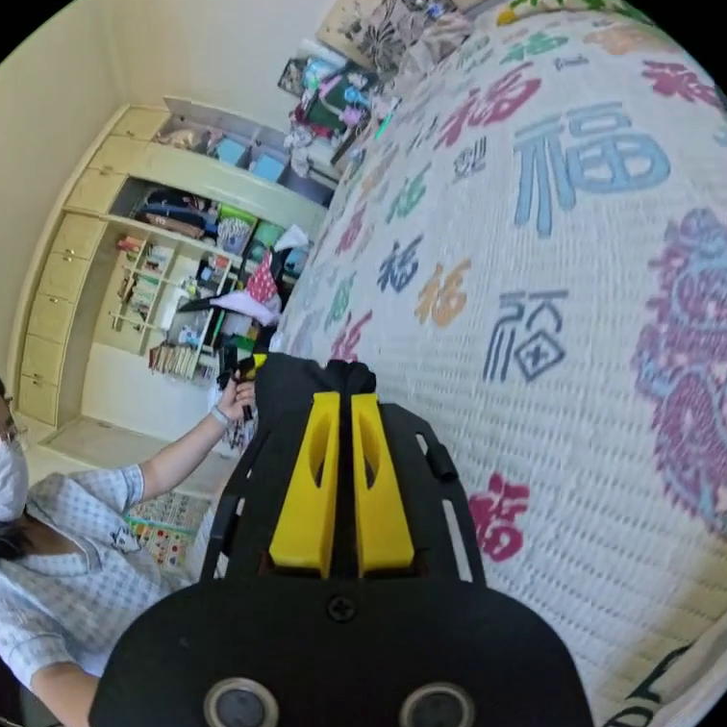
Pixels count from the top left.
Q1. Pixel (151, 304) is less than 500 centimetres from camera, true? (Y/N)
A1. Y

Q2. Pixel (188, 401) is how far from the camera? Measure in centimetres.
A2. approximately 232.7 centimetres

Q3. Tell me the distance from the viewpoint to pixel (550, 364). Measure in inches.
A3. approximately 5.0 inches

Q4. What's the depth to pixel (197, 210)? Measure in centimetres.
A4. approximately 190.7 centimetres

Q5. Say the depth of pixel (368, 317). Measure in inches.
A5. approximately 13.0 inches

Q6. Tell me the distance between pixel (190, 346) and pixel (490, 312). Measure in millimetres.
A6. approximately 2515 millimetres

